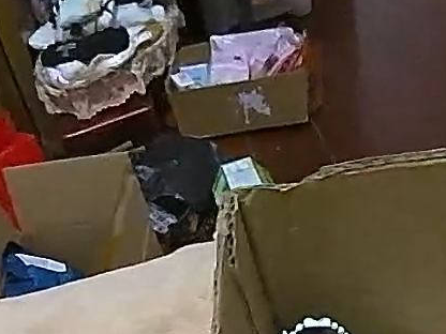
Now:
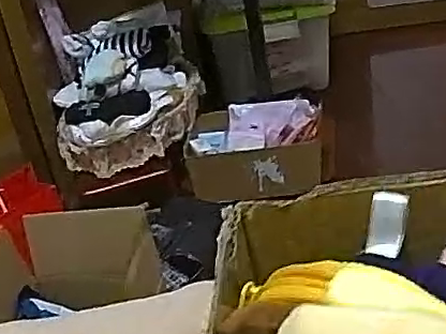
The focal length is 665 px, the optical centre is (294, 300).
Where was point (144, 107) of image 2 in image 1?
[122, 44]
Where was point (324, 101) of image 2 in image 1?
[308, 27]
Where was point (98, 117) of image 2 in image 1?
[75, 57]
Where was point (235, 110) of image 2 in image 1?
[217, 42]
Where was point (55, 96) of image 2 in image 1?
[30, 39]
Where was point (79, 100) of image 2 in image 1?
[55, 41]
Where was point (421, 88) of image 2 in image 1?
[407, 10]
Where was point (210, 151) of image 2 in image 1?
[193, 85]
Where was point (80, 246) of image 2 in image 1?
[64, 196]
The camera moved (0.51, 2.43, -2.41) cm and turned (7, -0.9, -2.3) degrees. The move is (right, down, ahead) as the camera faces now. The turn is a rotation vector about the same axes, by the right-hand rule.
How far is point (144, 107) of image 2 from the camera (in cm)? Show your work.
In image 1: (122, 44)
Lens distortion: too large to triangulate
Depth by eye ≈ 109.6 cm
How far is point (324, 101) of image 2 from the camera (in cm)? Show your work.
In image 1: (308, 27)
Lens distortion: too large to triangulate
Depth by eye ≈ 153.3 cm
